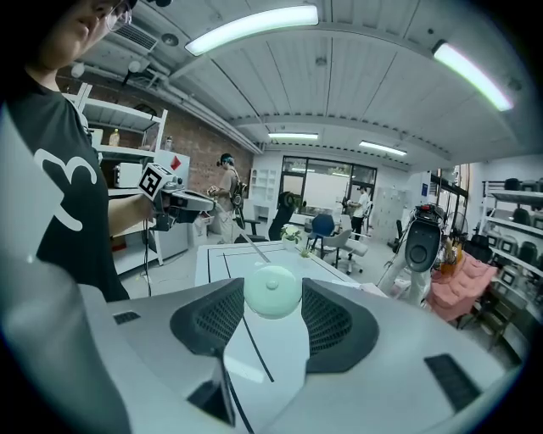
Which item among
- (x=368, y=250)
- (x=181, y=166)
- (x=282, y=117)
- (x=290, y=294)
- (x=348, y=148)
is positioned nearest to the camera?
(x=290, y=294)

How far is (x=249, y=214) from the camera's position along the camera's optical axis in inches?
173.54

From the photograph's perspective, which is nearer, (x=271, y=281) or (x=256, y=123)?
(x=271, y=281)

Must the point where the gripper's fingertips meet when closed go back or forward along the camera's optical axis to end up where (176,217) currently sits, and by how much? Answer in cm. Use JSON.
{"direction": "forward", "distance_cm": 18.3}

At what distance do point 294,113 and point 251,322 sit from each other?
3284 mm

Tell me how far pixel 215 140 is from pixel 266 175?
213.4cm

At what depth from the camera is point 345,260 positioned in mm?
2185

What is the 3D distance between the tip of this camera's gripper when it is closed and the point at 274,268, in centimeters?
1.1

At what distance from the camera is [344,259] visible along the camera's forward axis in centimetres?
220.9

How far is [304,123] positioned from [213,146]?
2.15 m

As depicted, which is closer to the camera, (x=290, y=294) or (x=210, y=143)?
(x=290, y=294)

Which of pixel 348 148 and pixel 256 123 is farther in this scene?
pixel 348 148

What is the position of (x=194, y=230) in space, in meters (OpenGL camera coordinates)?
(-1.348, -0.266, -2.029)

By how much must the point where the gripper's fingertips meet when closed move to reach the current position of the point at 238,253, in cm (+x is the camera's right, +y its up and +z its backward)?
(-16.2, -14.2, -52.1)

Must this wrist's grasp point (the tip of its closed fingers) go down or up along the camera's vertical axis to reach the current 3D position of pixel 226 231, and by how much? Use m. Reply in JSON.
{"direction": "down", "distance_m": 0.199}

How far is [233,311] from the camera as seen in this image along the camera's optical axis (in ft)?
0.26

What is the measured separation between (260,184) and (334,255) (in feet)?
11.05

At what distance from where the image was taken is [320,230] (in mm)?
2353

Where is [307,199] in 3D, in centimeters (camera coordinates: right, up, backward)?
(131.5, 60.0, -463.5)

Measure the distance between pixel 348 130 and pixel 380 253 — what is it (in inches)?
126.19

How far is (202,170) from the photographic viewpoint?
8.410ft

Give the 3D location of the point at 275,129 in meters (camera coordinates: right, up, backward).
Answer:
(0.091, 2.434, -3.199)

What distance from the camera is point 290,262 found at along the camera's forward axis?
603 mm

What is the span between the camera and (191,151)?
2.17 meters

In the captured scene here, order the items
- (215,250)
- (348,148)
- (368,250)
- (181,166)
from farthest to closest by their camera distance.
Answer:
1. (348,148)
2. (368,250)
3. (181,166)
4. (215,250)

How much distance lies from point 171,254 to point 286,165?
169.69 inches

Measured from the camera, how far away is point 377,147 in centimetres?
225.8
